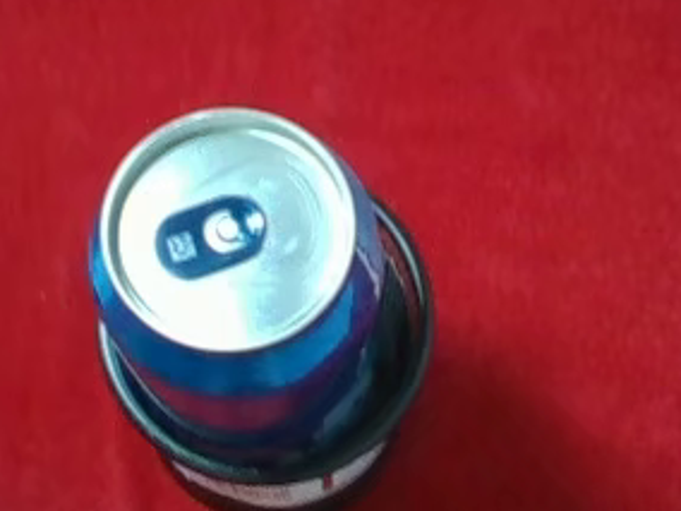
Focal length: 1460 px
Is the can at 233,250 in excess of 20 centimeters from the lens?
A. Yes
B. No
A.
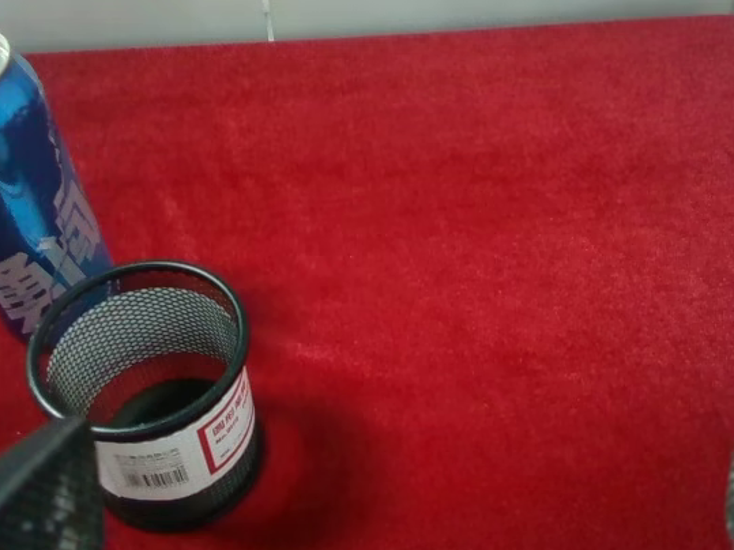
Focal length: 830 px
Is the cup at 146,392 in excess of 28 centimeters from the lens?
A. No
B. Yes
B.
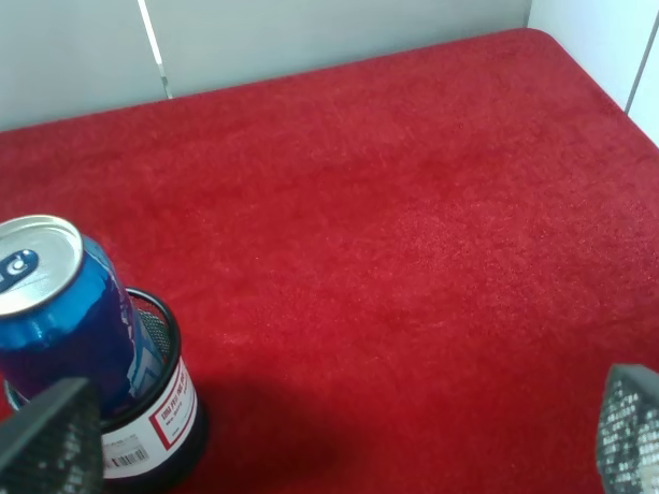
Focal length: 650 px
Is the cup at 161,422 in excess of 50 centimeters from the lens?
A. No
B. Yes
A.
